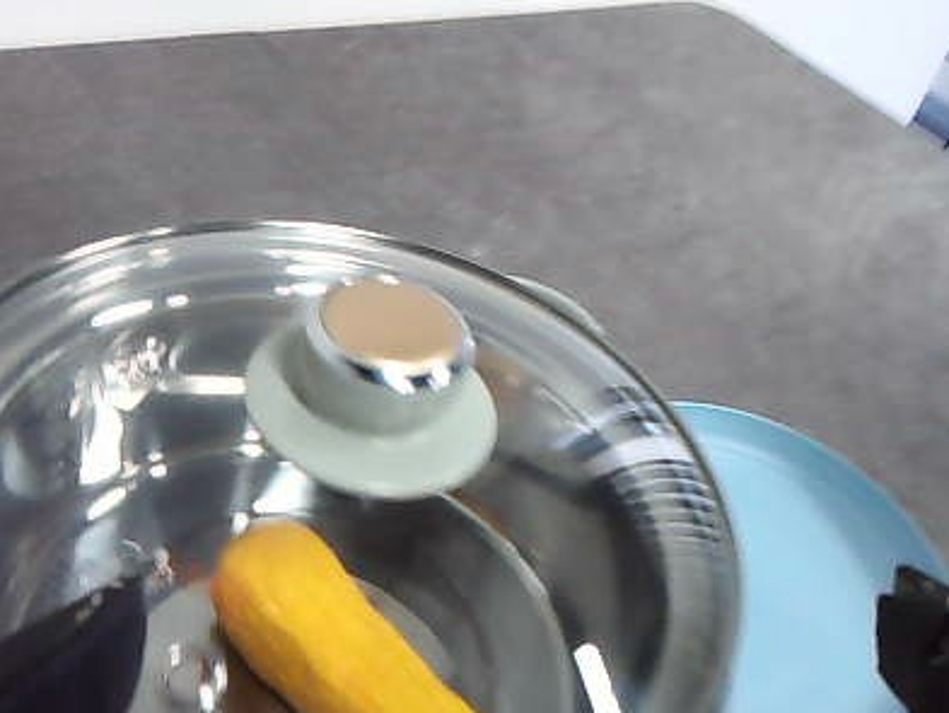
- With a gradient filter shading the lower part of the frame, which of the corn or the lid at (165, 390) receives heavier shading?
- the corn
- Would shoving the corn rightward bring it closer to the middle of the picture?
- yes
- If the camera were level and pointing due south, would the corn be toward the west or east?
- east
